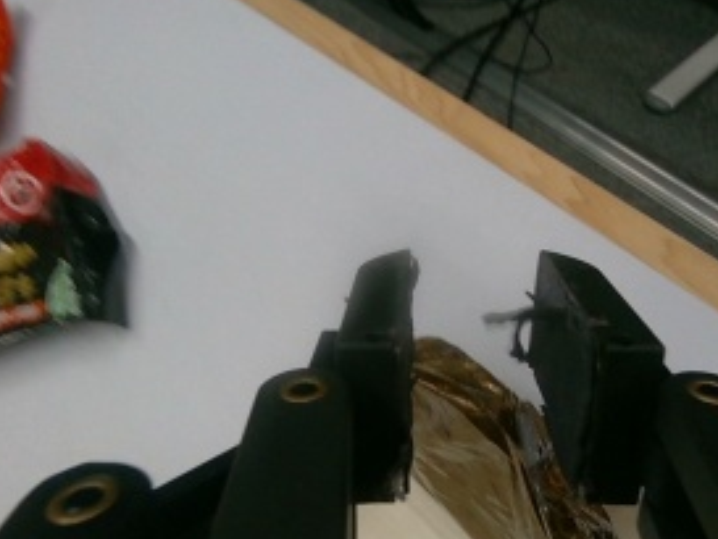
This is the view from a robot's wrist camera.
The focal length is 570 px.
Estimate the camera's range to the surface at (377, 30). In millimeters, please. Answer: 1525 millimeters
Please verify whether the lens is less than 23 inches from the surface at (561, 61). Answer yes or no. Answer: no
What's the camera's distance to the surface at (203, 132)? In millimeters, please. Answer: 431 millimeters
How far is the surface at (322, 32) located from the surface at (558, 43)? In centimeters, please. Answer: 115.2 centimeters
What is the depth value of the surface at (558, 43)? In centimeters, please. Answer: 145.0 centimeters
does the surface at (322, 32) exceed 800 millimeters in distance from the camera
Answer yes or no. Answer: no
